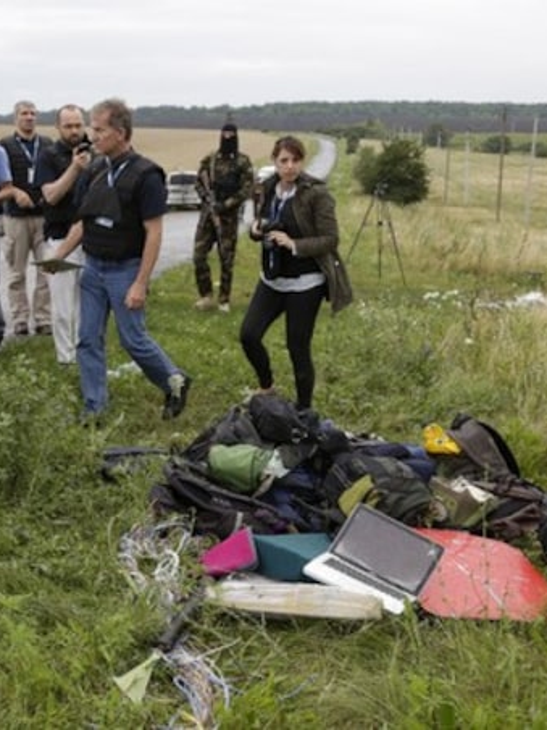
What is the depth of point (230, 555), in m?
4.340
